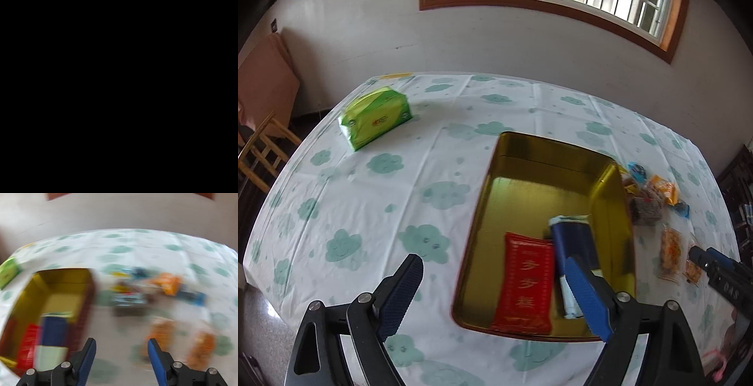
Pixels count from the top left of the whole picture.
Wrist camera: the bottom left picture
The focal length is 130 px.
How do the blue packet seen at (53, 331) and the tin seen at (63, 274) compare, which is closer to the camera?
Looks like the blue packet.
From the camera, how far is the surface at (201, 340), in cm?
I'd say 16.2 cm.
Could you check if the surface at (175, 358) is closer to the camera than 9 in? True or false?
True
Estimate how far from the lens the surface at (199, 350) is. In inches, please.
5.9 in or so.
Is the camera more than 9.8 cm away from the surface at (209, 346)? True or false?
True
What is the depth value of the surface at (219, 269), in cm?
30.7 cm or so.
